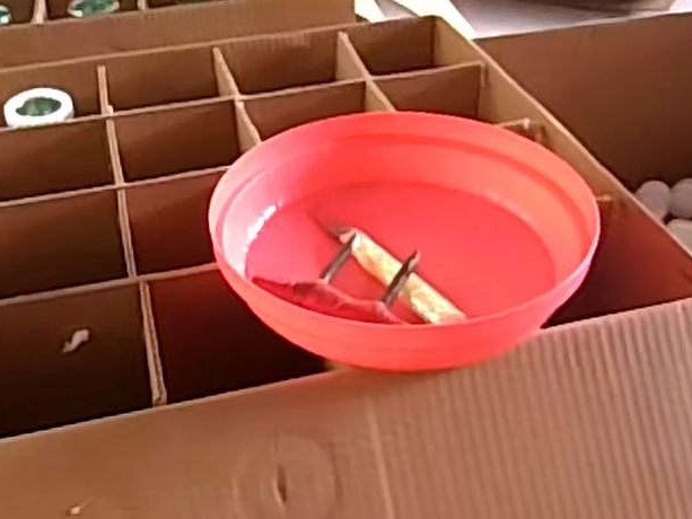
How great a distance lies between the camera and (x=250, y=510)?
477 millimetres

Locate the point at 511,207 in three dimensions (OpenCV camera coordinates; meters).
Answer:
(0.109, -0.035, 0.598)

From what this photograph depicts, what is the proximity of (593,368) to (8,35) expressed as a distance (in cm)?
67.1

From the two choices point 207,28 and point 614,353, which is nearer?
point 614,353

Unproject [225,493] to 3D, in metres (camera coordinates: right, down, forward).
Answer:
(-0.064, 0.125, 0.476)

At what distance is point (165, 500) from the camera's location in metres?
0.472

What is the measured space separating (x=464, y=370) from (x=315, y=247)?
0.132m

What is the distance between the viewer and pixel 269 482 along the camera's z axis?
0.481 m

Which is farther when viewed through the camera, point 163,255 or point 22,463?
point 163,255

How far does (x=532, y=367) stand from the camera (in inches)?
20.34

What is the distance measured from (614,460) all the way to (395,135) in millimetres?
262

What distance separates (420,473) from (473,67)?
0.432 metres

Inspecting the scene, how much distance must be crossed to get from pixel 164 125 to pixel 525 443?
1.318ft

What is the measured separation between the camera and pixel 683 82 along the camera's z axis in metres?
1.269

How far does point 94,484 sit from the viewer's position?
1.535 ft

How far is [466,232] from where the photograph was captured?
616 millimetres

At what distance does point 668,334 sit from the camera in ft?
1.764

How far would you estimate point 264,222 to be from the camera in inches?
23.50

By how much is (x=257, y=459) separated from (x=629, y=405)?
0.718ft

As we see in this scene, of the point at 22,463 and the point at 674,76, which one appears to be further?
the point at 674,76

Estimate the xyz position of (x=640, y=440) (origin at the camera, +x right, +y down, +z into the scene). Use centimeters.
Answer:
(17.1, 10.5, 53.1)

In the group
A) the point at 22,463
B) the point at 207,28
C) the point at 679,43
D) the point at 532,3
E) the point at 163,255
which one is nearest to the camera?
the point at 22,463

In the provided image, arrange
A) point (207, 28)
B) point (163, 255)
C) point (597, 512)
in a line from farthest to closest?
point (207, 28)
point (163, 255)
point (597, 512)
